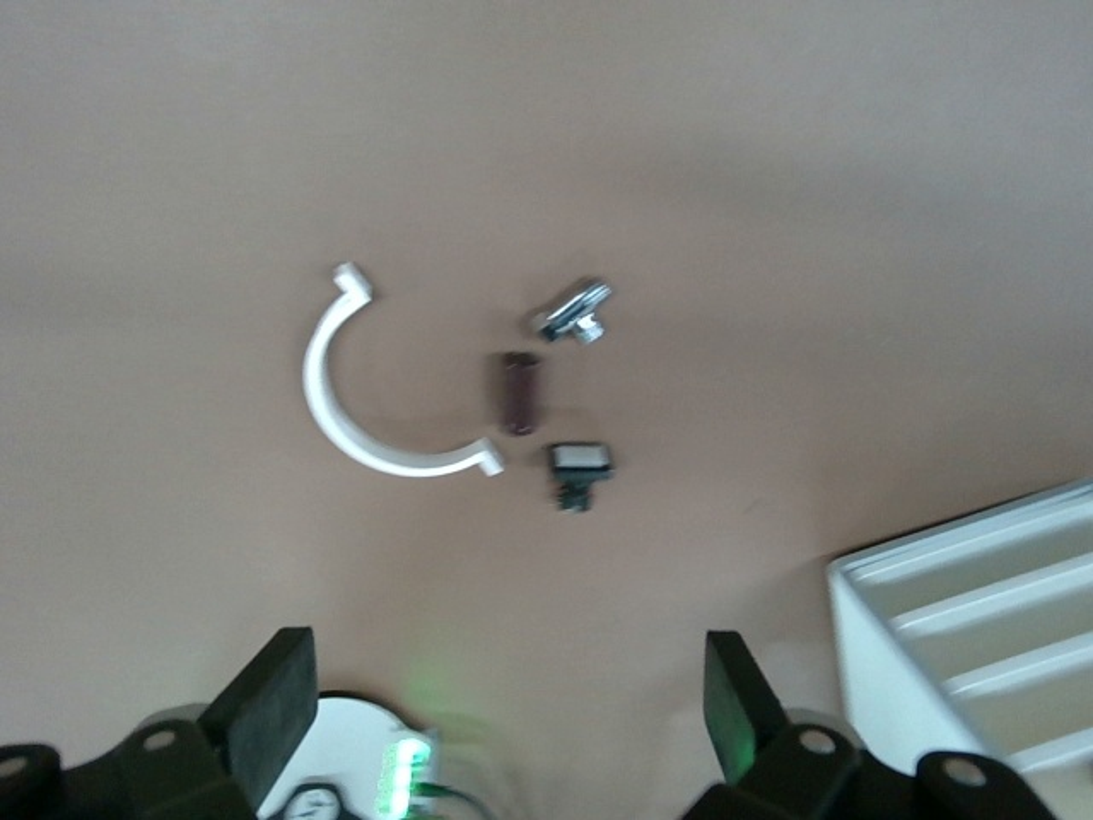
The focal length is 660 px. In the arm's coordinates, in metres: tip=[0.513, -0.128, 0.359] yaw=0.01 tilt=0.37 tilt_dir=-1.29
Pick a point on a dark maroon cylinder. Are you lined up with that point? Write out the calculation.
Dark maroon cylinder: pixel (521, 366)
Going straight down, the gripper lands at: (485, 289)
Offset right in the image ≈ 0.024 m
Offset up in the image ≈ -0.054 m
Image right, in the arm's axes = (cos(yaw), sin(yaw)) = (cos(0.01), sin(0.01)) = (1.000, 0.010)
Image up, in the arm's axes = (-sin(yaw), cos(yaw)) = (-0.010, 1.000)
Move = offset right × image right + offset up × image up = 0.024 × (1.000, 0.010) + (-0.054) × (-0.010, 1.000) = (0.025, -0.054) m
Target = tip + move = (0.513, -0.128) + (0.025, -0.054) = (0.538, -0.182) m
Length of the move = √(0.025² + (-0.054)²) = 0.060 m
Lined up (within 0.02 m)? 0.060 ≥ 0.02, so no
